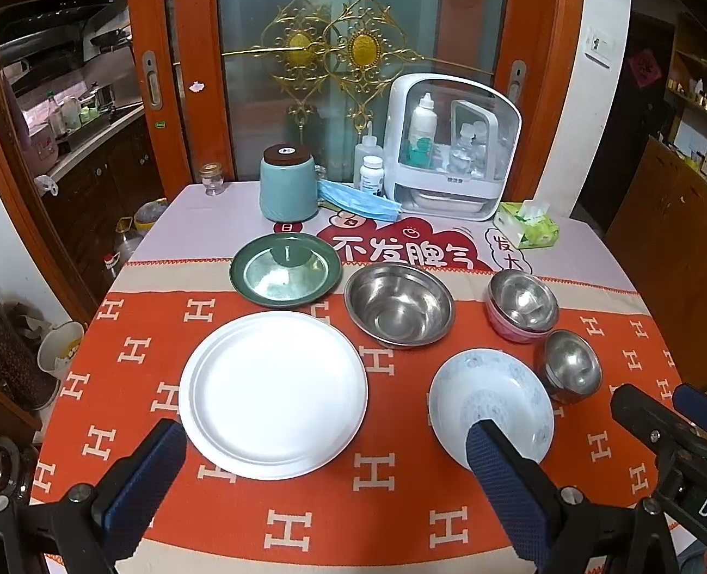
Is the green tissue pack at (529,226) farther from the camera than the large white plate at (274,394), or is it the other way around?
the green tissue pack
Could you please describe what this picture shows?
Black robotic gripper parts reach over a table with a patterned cloth, on which plates, metal bowls, a lidded canister, bottles and a clear-fronted storage case are set out in front of decorated glass doors.
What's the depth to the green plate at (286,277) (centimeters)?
53.4 cm
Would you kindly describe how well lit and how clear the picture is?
The table is brightly lit and reasonably clear, while the areas off to the sides are darker.
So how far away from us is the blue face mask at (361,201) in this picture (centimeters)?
66.8 cm
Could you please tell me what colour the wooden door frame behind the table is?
Reddish brown
